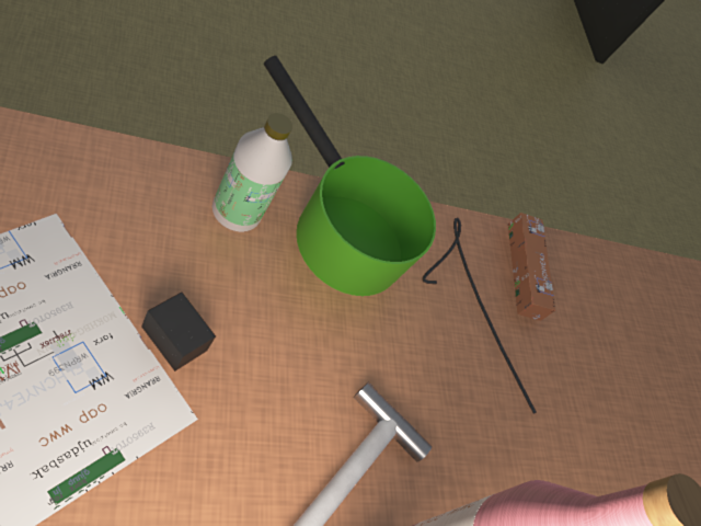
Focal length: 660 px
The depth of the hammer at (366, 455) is 76.7 cm.
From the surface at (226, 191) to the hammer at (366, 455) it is 36.3 cm.
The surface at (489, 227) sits 108.6 cm from the camera.
